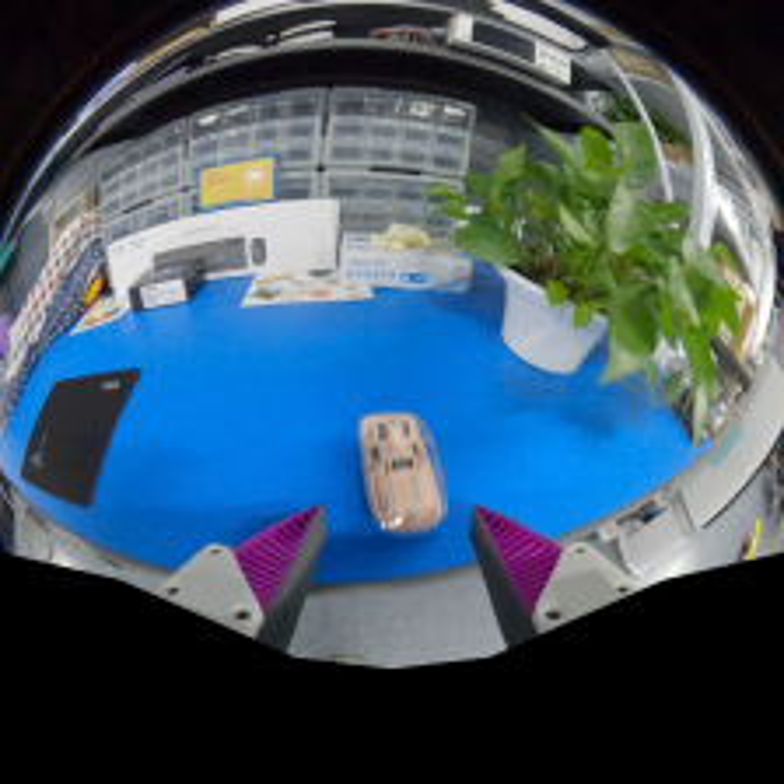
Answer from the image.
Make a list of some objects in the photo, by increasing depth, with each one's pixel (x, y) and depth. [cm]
- yellow box: [253, 180]; 38.8 cm
- small black box: [180, 281]; 39.8 cm
- white keyboard box: [288, 236]; 47.6 cm
- printed paper card: [316, 285]; 48.7 cm

